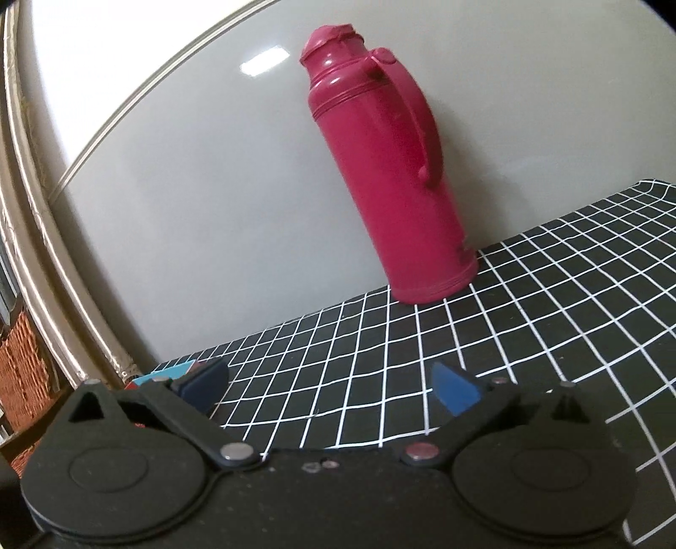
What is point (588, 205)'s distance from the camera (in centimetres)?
38.7

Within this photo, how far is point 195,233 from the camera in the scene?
21.68 inches

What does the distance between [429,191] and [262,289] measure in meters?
0.35

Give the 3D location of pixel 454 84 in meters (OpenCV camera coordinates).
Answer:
(0.186, -0.303, 0.373)

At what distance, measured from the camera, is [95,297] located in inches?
25.93

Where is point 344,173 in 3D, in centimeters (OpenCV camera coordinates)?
(1.7, -14.1, 37.5)

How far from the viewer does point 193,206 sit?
1.738 ft

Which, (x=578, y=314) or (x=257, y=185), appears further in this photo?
(x=257, y=185)

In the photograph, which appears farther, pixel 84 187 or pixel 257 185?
pixel 84 187

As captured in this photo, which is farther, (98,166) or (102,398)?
(98,166)

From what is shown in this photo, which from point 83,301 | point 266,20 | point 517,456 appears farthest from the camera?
point 83,301

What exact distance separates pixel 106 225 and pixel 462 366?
75.0 cm

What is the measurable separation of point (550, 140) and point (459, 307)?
32.6 centimetres

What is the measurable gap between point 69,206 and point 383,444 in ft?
2.88

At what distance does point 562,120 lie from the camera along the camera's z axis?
0.35 metres

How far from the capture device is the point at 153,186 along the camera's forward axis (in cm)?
52.7

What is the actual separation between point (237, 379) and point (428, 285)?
0.971 feet

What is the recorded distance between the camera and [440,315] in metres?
0.35

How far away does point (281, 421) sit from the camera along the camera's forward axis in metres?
0.30

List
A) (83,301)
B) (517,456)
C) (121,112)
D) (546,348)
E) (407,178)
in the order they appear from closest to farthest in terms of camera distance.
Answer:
(517,456)
(546,348)
(407,178)
(121,112)
(83,301)

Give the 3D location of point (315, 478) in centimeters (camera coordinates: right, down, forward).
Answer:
(-0.3, 3.5, 4.9)

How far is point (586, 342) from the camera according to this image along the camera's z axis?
0.19 m

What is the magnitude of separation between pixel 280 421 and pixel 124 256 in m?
0.56
